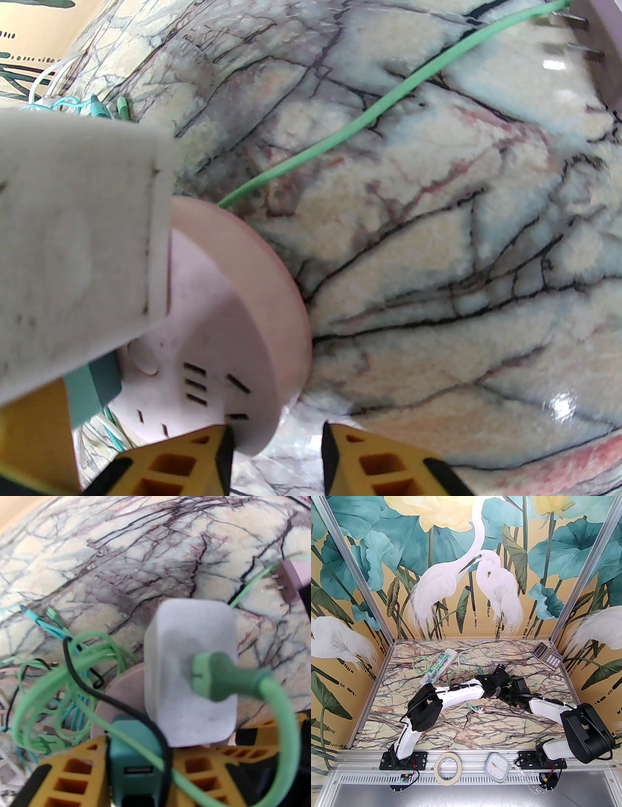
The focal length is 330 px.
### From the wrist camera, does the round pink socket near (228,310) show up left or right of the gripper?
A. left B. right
A.

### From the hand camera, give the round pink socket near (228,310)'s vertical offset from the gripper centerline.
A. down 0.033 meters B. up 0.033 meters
B.

